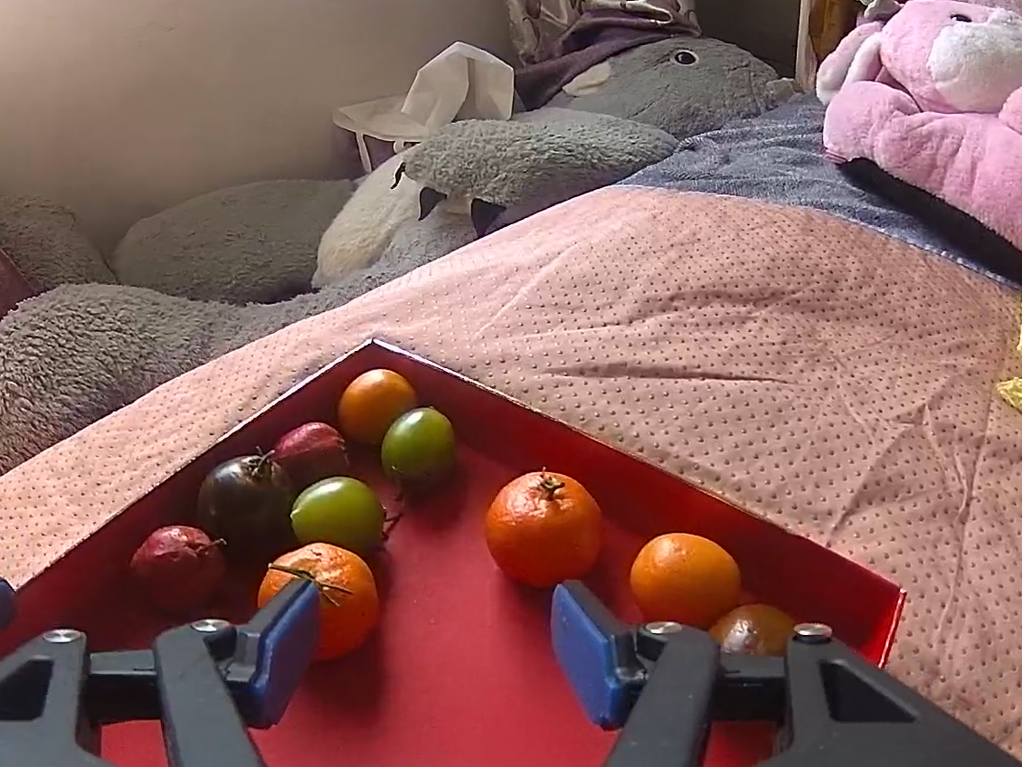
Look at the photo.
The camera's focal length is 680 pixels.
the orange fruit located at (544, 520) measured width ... 3.9 cm.
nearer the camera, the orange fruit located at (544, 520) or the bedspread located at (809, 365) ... The orange fruit.
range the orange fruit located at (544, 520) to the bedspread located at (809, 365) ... 18.2 cm.
